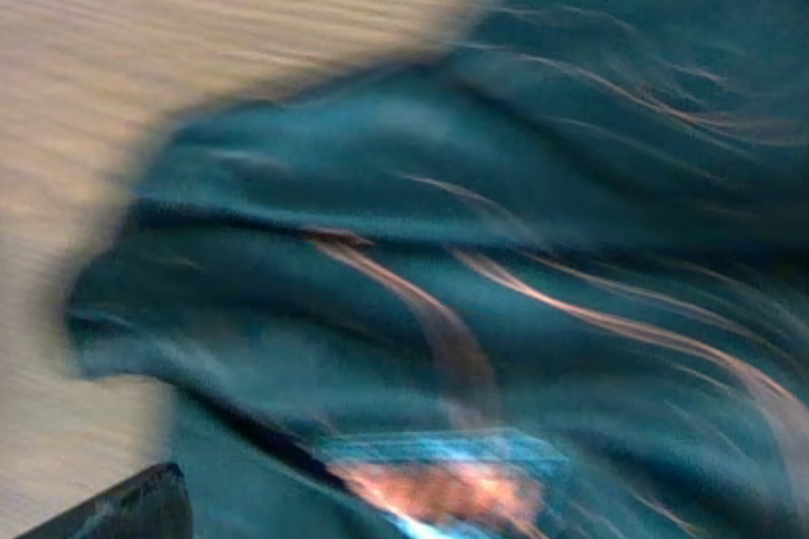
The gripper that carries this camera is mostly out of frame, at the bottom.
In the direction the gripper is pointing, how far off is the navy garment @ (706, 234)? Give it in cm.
Approx. 14.1 cm.

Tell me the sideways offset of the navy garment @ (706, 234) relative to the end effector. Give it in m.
Around 0.072 m right.

